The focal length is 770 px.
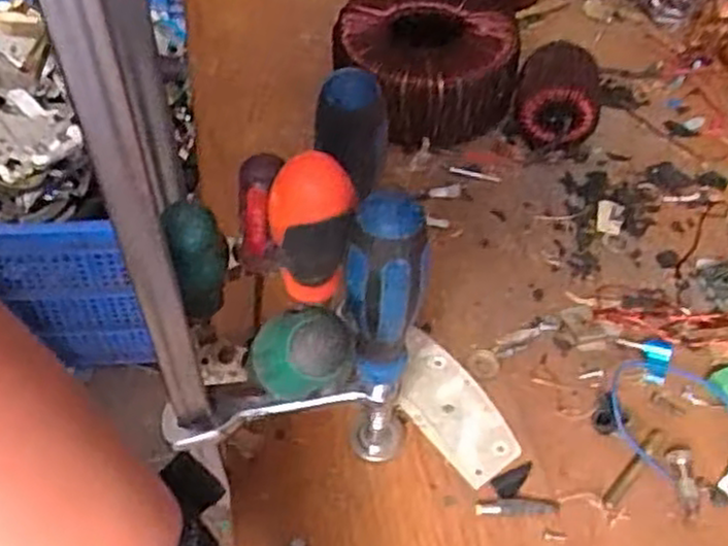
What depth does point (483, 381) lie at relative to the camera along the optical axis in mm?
455

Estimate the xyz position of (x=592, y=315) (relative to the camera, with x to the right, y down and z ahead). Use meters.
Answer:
(0.143, 0.027, 0.483)

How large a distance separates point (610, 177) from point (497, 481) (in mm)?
261

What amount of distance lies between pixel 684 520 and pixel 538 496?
7.5 centimetres

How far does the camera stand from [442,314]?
1.609 ft

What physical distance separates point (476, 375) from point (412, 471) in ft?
0.246

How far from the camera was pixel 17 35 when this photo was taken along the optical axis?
0.985 meters

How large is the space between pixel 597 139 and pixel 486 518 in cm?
31.6

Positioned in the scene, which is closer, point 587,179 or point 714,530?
point 714,530

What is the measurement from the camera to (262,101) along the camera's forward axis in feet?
2.020

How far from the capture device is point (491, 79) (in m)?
0.560

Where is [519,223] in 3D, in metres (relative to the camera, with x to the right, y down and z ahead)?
(0.108, -0.035, 0.539)

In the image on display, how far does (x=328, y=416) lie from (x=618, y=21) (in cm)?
47.6

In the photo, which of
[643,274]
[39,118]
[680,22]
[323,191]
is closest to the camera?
[323,191]

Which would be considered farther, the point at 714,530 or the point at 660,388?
the point at 660,388

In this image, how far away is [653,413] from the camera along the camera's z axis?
443mm

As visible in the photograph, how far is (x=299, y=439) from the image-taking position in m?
0.429

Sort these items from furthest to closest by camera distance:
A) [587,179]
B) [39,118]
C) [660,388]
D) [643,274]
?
[39,118] → [587,179] → [643,274] → [660,388]

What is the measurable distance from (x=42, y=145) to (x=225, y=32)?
0.381 m

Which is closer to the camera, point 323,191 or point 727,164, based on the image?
point 323,191

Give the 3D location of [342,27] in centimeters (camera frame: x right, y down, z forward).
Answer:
(-1.6, -18.3, 57.6)

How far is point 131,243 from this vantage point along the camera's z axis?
0.882 feet

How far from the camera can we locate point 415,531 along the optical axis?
1.300 feet
